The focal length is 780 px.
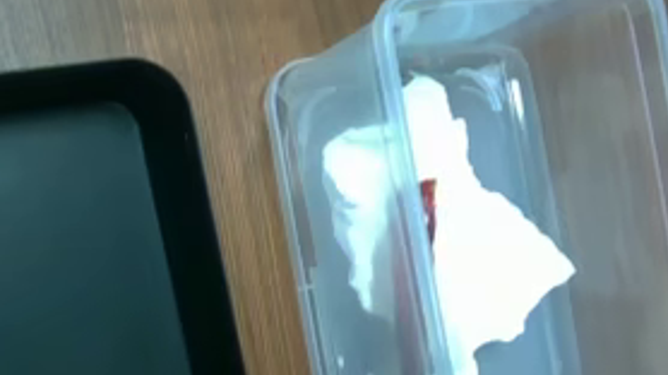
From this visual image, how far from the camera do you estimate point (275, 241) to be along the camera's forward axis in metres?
0.407

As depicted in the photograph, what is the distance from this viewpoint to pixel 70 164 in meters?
0.350

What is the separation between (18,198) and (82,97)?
56mm

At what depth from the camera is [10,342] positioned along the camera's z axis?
0.325 m

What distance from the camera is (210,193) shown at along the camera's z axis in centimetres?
39.0

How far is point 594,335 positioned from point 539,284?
5.2 centimetres

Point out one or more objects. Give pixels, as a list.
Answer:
- clear tub [510, 304]

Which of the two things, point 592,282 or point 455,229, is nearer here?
point 455,229

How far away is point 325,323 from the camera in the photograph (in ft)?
1.351

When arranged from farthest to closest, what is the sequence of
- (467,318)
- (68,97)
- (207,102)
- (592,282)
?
(592,282)
(467,318)
(207,102)
(68,97)

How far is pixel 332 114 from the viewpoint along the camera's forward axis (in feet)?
1.271

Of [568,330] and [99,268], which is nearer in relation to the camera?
[99,268]

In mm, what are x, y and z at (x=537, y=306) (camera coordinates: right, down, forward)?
(124, 75, 503)

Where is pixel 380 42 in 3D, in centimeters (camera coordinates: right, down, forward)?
(1.8, -5.8, 32.9)

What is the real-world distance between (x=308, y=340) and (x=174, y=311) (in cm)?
7.9

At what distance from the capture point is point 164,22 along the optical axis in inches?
15.27

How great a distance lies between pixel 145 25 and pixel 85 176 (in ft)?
0.272

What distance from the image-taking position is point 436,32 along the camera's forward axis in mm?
409
